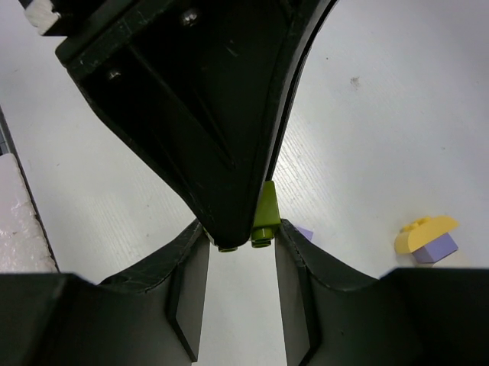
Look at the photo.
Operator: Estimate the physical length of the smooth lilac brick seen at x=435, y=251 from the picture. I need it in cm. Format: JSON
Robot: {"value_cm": 4.2}
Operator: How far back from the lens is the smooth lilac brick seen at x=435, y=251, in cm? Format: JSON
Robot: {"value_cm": 31.0}
